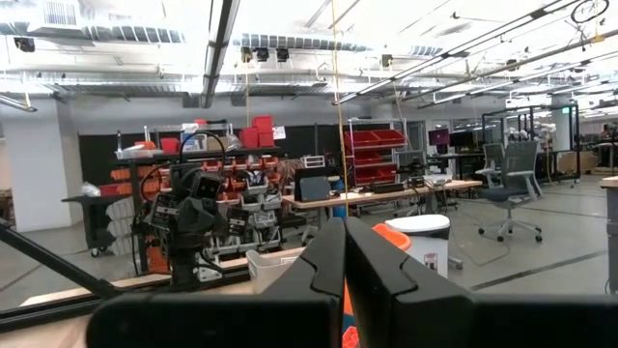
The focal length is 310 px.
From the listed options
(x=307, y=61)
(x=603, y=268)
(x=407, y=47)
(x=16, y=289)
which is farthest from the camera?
(x=307, y=61)

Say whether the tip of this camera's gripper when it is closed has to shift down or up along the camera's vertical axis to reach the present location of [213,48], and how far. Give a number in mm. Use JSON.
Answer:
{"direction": "up", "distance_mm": 1463}

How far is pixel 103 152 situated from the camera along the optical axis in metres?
3.834

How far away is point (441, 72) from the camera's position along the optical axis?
5182mm

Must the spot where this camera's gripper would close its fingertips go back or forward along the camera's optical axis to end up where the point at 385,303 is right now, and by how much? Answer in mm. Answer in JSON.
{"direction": "back", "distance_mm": 48}

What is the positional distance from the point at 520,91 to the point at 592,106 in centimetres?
124.1

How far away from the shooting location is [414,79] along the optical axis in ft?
17.201

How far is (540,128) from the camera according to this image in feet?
18.075

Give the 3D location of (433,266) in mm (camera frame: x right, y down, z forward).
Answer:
(840, 615, 2125)

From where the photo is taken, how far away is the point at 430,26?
4099 millimetres

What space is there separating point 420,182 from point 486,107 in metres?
3.795

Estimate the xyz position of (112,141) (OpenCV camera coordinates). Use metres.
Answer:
(-2.465, -0.430, 3.860)

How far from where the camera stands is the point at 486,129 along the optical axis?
542.5 cm

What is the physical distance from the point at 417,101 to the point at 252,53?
9.948 feet

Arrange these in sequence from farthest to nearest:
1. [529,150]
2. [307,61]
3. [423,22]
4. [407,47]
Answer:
[307,61]
[407,47]
[423,22]
[529,150]

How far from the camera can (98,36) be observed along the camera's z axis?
3.359m

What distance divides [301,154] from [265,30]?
209.6 centimetres

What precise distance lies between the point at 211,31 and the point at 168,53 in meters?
1.190

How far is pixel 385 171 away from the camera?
5.247m

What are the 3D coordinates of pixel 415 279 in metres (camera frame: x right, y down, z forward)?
(0.021, 0.021, 0.062)

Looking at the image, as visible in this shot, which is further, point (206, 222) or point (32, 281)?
point (32, 281)

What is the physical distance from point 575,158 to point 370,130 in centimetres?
371.4

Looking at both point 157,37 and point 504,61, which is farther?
point 504,61

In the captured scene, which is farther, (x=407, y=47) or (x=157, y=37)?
(x=407, y=47)

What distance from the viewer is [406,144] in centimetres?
538.1

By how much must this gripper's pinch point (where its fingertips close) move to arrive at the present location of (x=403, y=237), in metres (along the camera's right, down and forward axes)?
(0.152, 0.088, 0.437)

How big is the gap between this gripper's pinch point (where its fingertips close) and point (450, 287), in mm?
53
